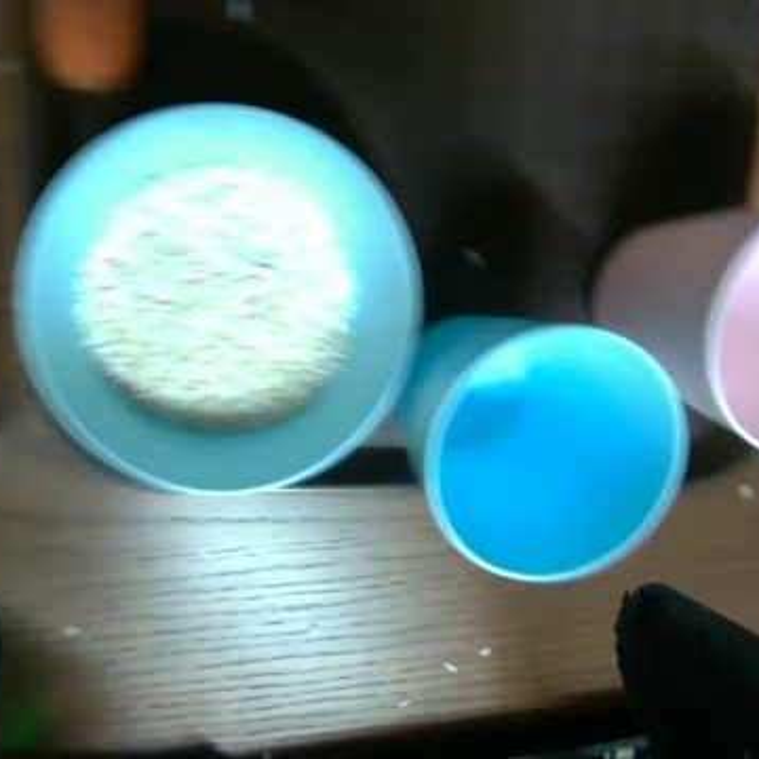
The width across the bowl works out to 12.1 centimeters.
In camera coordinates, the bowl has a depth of 24.3 centimeters.
